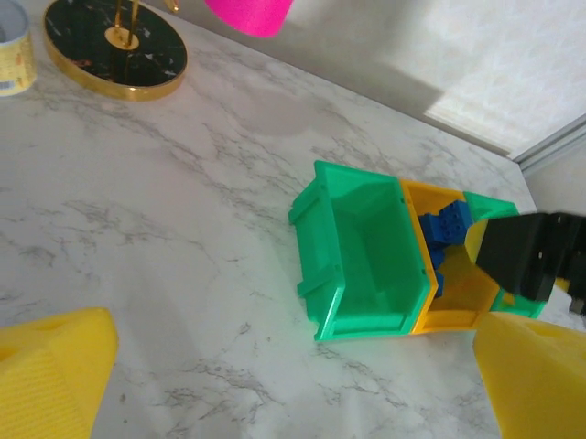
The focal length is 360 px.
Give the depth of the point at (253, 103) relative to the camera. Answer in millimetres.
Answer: 498
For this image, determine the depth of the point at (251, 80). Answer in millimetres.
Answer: 519
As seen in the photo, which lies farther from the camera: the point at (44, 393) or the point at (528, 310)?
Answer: point at (528, 310)
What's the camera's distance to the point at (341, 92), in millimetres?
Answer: 612
